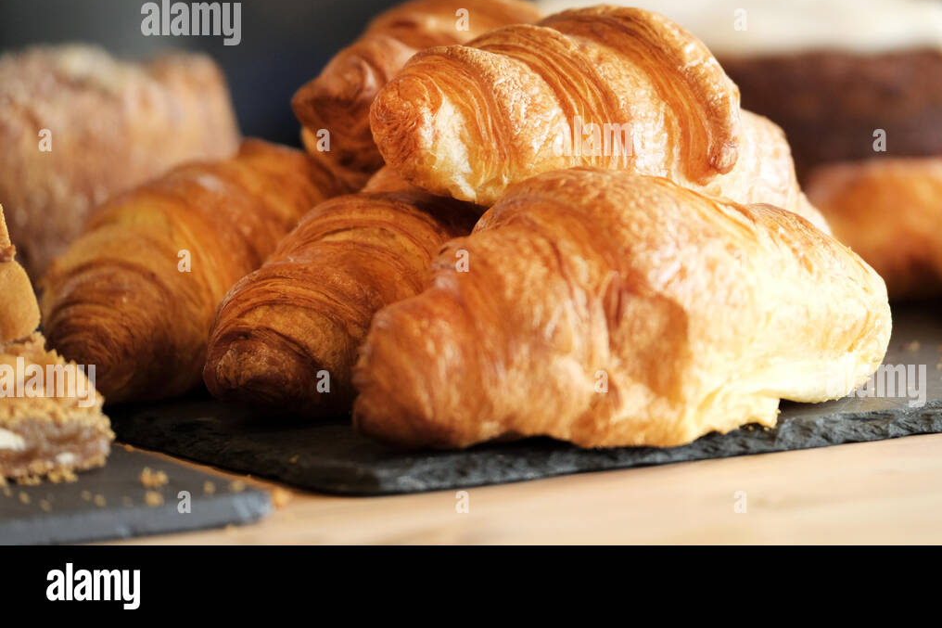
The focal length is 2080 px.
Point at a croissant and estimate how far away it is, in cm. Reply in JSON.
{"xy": [619, 320], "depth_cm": 54.0}
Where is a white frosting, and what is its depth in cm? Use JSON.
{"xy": [782, 8], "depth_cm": 84.8}
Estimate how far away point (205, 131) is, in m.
0.76
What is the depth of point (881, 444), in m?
0.57
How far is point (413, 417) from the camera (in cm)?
53.4
